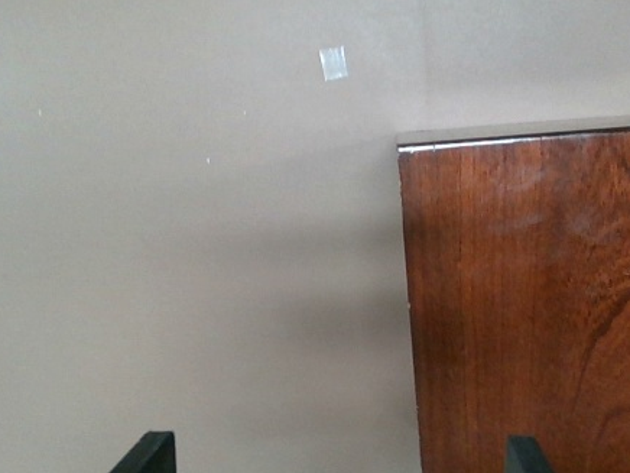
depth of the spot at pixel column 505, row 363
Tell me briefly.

Approximately 39.1 centimeters.

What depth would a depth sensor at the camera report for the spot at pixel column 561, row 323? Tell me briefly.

Roughly 37.9 centimeters.

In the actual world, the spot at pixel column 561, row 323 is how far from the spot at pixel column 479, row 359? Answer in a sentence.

That's roughly 6.4 centimeters.

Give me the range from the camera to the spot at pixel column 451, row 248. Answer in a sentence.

I'd say 37.8 centimeters.

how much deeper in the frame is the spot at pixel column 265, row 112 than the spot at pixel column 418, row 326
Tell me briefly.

By about 19.1 centimeters.

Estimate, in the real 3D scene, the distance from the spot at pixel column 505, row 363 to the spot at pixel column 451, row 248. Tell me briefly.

About 9.5 centimeters apart.

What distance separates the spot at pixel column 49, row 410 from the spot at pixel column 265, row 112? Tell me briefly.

Around 43.4 centimeters, point to point.

